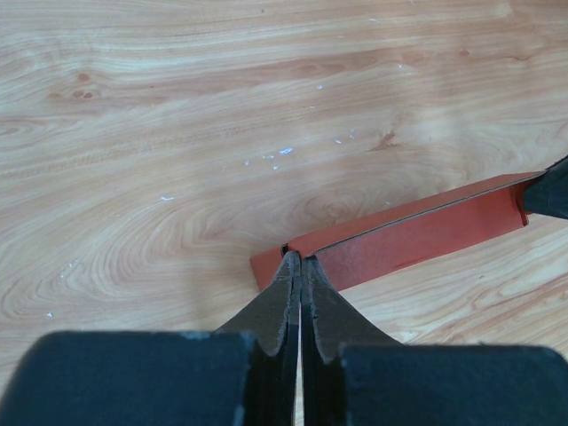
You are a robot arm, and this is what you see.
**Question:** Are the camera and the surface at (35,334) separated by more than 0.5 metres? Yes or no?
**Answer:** No.

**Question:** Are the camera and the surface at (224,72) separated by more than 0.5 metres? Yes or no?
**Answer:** No.

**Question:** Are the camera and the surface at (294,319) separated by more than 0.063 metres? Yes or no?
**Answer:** Yes.

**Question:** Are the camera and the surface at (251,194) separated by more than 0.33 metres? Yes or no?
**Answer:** No.

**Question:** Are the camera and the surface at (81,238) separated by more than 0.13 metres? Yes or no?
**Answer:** Yes.

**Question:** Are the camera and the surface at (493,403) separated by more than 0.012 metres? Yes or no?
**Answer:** Yes.

